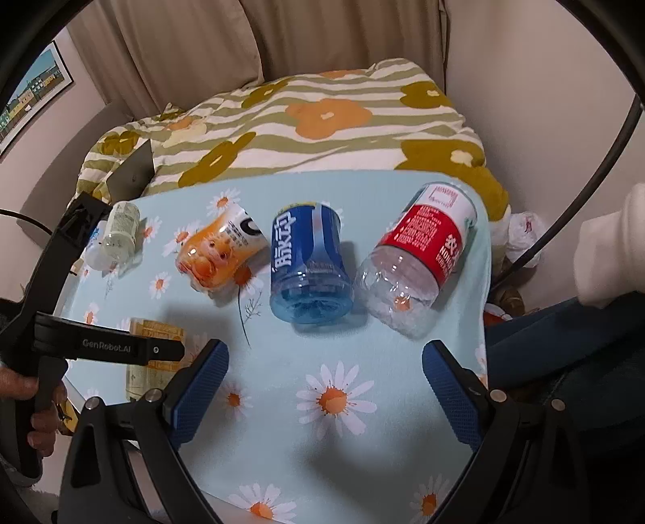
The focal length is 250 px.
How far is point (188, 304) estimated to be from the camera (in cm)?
25.1

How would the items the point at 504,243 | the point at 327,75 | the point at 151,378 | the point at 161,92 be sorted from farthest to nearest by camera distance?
the point at 161,92
the point at 327,75
the point at 504,243
the point at 151,378

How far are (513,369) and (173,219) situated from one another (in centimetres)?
46.7

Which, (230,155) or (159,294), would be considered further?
(230,155)

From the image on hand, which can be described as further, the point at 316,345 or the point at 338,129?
the point at 338,129

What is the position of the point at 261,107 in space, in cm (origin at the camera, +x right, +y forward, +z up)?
(-25.2, 82.2, 68.5)

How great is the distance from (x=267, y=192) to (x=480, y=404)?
315mm

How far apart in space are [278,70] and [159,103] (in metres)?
0.931

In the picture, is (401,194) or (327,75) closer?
(401,194)

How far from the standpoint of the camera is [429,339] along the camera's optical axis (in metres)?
0.192

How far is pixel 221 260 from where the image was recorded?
217mm

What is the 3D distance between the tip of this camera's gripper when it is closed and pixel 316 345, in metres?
0.083

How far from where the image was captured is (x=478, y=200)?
21.8 cm

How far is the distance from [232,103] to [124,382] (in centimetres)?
125.9

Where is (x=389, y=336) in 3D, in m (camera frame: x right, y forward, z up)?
(0.056, 0.200, -0.052)

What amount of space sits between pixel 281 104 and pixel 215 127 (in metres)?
0.347

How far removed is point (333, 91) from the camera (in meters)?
0.812

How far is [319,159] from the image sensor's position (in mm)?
490

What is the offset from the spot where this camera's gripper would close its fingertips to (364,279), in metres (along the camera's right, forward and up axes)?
(0.030, 0.057, 0.033)

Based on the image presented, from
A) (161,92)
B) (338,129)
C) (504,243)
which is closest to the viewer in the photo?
(504,243)

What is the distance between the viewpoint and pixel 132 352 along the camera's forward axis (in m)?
0.115

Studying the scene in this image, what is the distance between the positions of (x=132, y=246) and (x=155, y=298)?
11.6 cm

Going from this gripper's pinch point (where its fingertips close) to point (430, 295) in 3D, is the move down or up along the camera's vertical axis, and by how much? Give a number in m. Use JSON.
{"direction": "up", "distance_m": 0.021}

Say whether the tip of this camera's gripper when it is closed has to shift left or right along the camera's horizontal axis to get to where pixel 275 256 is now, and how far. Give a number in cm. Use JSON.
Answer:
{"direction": "left", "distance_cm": 3.8}

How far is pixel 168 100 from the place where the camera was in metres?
1.177

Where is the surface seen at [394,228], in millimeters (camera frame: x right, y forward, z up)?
(56, 188, 37)

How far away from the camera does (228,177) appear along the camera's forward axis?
0.607 m
